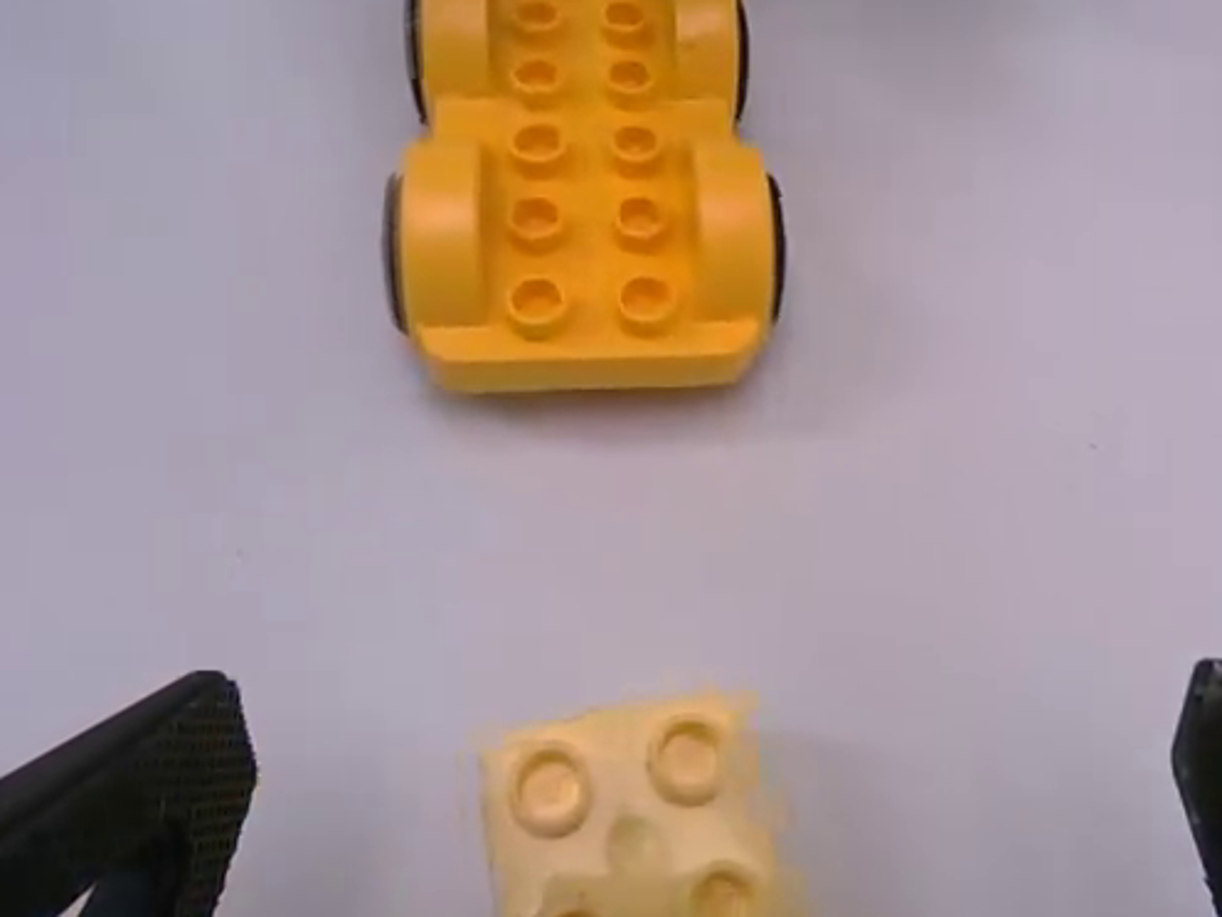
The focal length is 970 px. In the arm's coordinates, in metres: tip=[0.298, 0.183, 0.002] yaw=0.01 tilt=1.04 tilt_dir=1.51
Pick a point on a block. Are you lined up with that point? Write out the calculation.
Block: at (641, 827)
Spot straight below the gripper: (690, 767)
Error right in the image ≈ -0.006 m
Error up in the image ≈ -0.007 m
Image right, in the arm's axes = (cos(yaw), sin(yaw)) = (cos(0.01), sin(0.01)) = (1.000, 0.010)
Image up, in the arm's axes = (-sin(yaw), cos(yaw)) = (-0.010, 1.000)
Move = error right · image right + error up · image up = -0.006 · (1.000, 0.010) + (-0.007) · (-0.010, 1.000) = (-0.006, -0.007) m
New position = tip + move = (0.298, 0.183) + (-0.006, -0.007) = (0.292, 0.176) m
Distance to move = √((-0.006)² + (-0.007)²) = 0.009 m
Lined up (within 0.02 m)? 0.009 < 0.02, so yes
